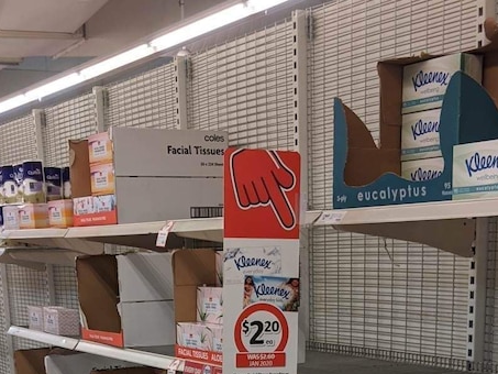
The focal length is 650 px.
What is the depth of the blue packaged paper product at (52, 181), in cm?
310.9
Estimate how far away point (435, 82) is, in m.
1.531
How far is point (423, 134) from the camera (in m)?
1.562
